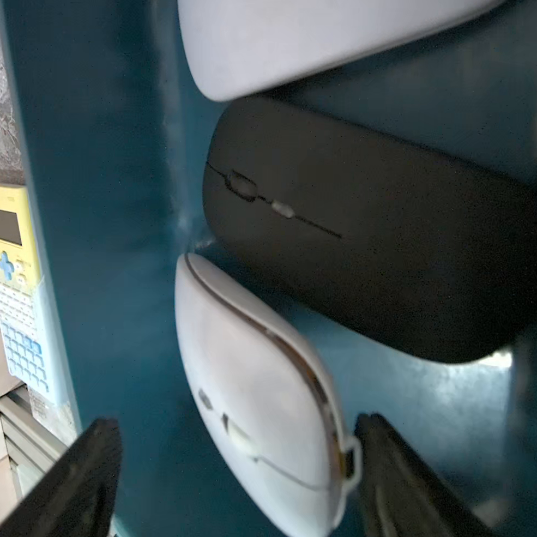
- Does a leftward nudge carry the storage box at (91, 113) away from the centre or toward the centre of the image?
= away from the centre
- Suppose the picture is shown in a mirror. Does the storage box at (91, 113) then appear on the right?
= yes
